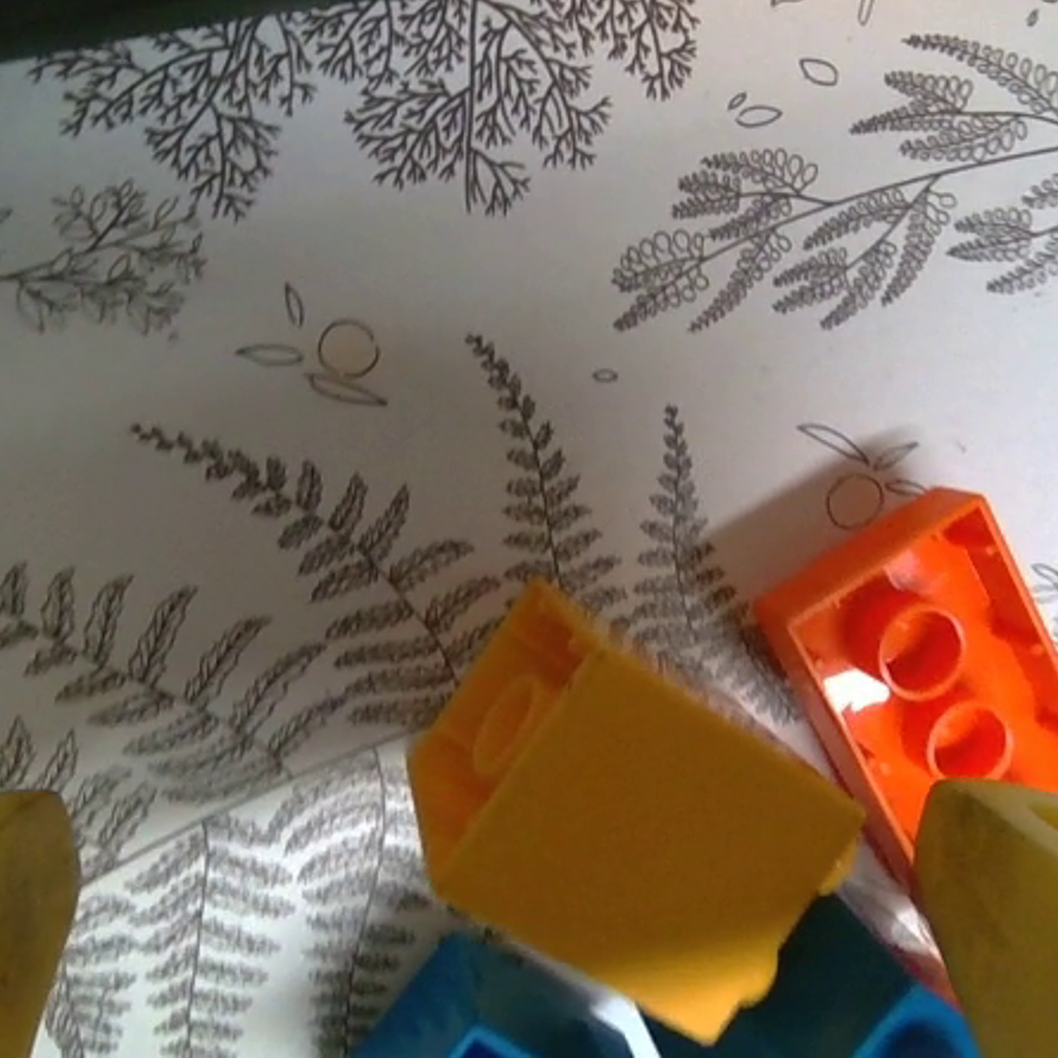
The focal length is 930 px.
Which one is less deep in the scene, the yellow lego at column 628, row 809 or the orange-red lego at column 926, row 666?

yellow lego

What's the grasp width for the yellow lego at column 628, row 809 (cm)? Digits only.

3.2

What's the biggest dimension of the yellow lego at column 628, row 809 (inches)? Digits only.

1.9

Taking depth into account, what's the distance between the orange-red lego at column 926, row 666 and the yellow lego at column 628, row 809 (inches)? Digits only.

2.1

